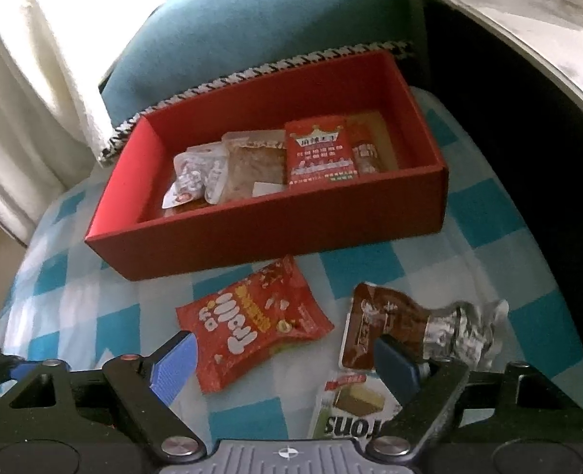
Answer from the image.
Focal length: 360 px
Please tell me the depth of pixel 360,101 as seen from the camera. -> roughly 36.6 centimeters
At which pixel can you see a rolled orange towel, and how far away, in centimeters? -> The camera can't see the rolled orange towel from here.
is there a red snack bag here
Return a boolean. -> true
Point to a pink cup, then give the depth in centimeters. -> I'd need a view that shows the pink cup, and this one doesn't.
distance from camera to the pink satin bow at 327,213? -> I can't find the pink satin bow in this picture.
